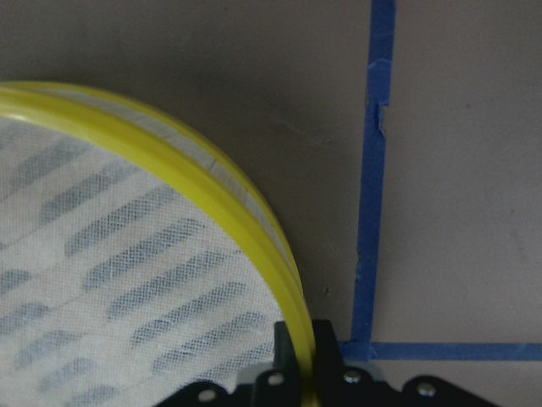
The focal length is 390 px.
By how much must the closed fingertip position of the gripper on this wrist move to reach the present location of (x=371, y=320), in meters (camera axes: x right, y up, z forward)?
(0.036, 0.002, 0.029)

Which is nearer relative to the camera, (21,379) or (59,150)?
(59,150)

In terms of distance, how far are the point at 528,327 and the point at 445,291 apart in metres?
0.046

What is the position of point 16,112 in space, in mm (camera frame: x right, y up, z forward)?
(-70, 25, 107)

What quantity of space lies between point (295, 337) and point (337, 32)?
0.387 feet

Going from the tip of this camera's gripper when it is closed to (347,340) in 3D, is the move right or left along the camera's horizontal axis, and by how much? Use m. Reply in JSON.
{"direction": "right", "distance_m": 0.025}

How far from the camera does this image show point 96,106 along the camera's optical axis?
111 mm

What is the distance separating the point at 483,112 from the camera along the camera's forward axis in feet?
0.542

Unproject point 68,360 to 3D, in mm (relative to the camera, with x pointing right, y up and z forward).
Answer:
(-94, -72, 180)

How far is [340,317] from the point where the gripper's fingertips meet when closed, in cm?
3.6

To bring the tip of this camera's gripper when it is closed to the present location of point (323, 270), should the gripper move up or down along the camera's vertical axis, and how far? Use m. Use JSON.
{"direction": "up", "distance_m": 0.027}

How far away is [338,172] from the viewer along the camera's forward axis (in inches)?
6.77

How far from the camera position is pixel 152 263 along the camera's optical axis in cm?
16.9

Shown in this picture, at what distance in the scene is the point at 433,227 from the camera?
0.584ft

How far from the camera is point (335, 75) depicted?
0.532 feet

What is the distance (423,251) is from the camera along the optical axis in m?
0.181

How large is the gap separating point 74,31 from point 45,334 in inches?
5.20

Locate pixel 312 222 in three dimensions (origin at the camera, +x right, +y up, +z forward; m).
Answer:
(0.018, -0.008, 0.178)

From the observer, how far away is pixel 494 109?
16.5 centimetres

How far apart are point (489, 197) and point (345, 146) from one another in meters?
0.068

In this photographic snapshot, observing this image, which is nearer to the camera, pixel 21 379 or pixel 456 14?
pixel 456 14

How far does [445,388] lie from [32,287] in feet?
0.546

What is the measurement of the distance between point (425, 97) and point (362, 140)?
0.102ft

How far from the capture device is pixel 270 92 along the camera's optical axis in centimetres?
16.4
